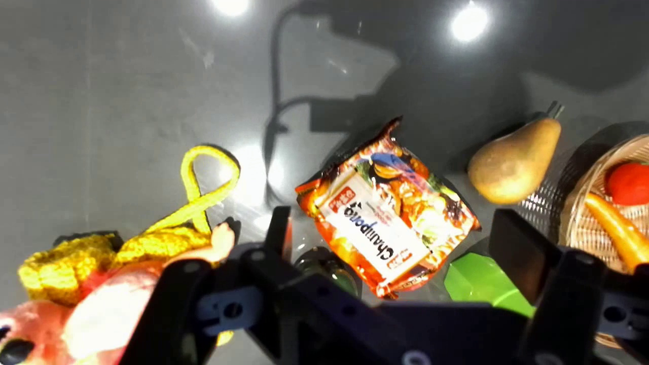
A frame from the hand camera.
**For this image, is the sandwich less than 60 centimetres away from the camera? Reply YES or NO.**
I don't see the sandwich anywhere in the frame.

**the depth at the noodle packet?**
37.5 centimetres

